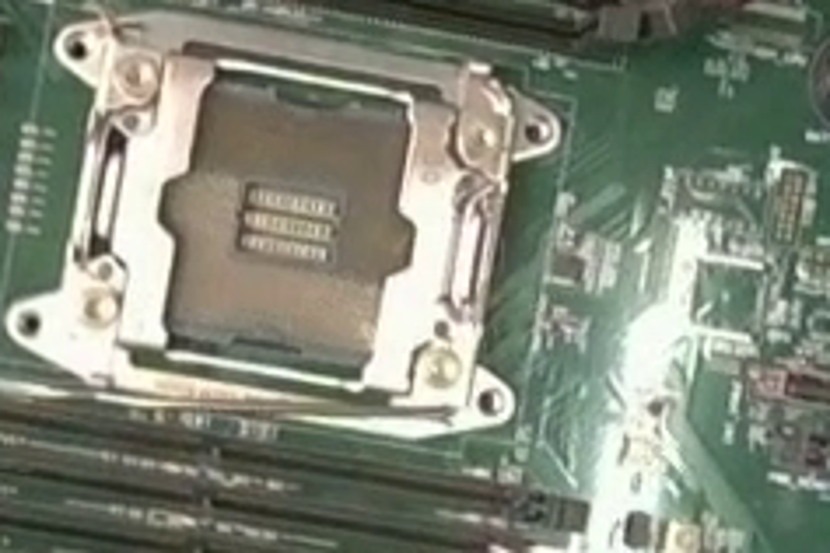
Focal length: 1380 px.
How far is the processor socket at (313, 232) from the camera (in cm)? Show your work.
Actual size ≈ 8.4 cm
Edge pixels: (78, 193), (493, 262)
Size in pixels = √((493 - 78)² + (262 - 193)²) = 421 px
Depth = focal length × actual size / size in pixels = 1380 × 8.4 / 421 = 27.5 cm
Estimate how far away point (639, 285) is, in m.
0.284
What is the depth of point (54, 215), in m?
0.276
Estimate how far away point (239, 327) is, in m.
0.277
